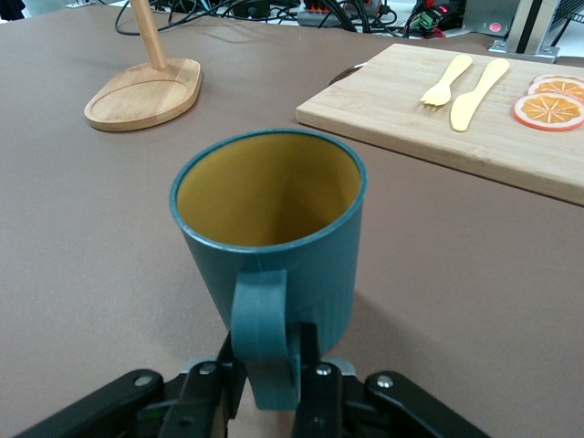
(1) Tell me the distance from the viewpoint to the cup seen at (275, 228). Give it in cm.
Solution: 20.0 centimeters
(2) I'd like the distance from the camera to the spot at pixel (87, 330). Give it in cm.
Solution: 21.3 centimeters
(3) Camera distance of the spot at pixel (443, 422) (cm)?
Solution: 9.1 centimeters
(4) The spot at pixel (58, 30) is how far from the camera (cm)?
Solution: 81.3 centimeters
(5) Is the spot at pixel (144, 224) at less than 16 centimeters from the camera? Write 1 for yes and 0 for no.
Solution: 0
